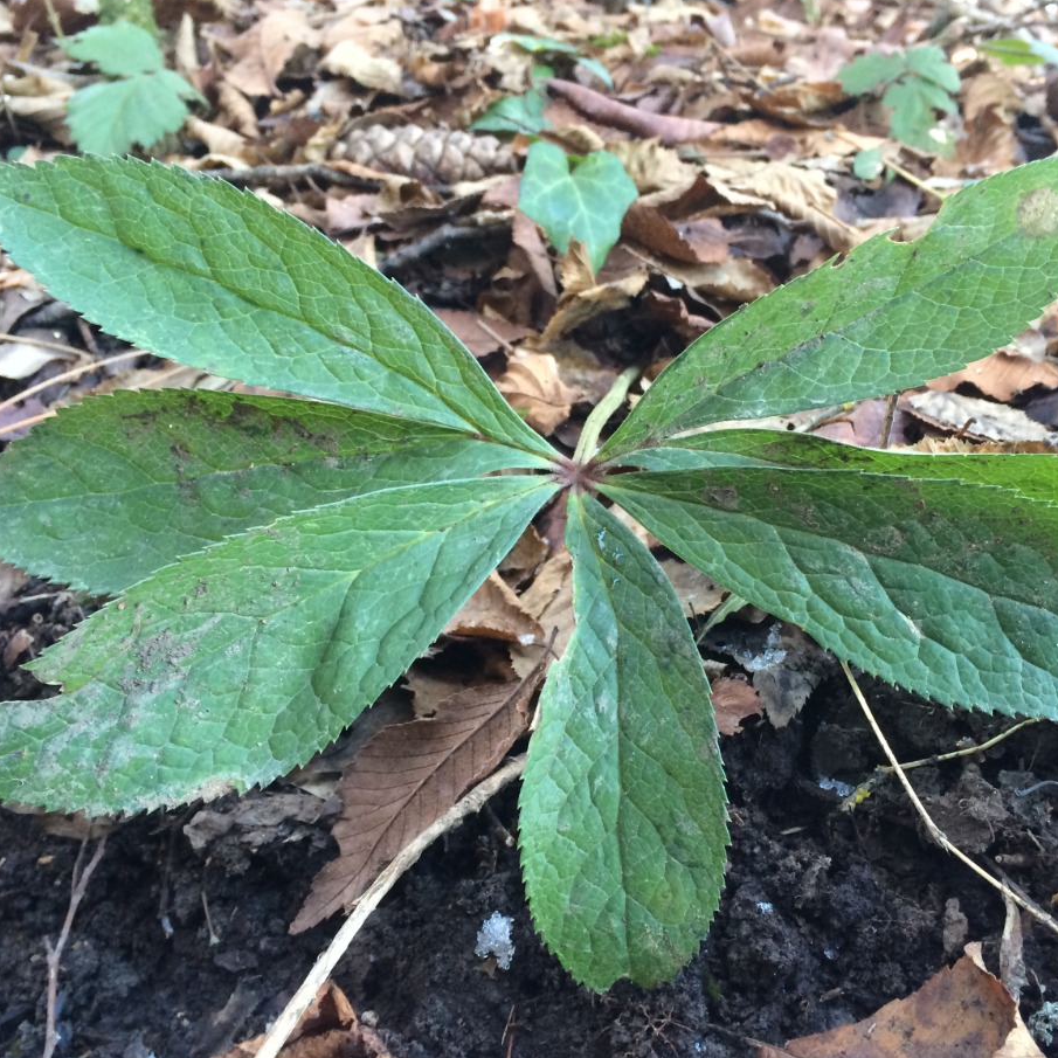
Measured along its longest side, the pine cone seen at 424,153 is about 5.5 centimetres.
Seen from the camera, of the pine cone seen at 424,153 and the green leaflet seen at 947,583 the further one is the pine cone.
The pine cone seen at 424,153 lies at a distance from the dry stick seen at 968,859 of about 24.6 centimetres.
